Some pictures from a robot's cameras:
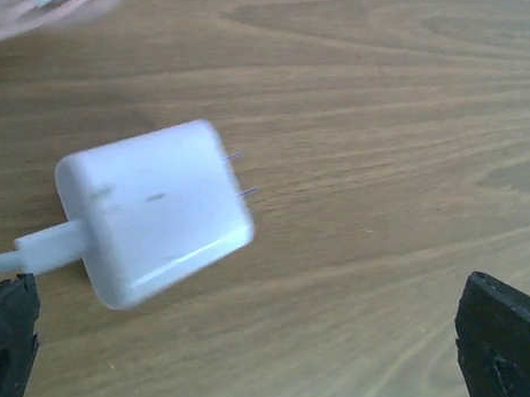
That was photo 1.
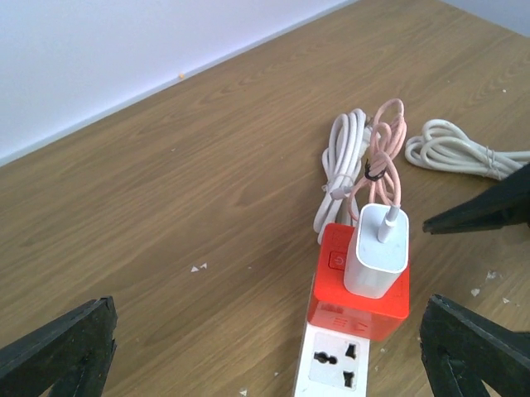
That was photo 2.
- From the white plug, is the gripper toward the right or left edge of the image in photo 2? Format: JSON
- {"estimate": "left"}
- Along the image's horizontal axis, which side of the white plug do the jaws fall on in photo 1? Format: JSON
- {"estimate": "right"}
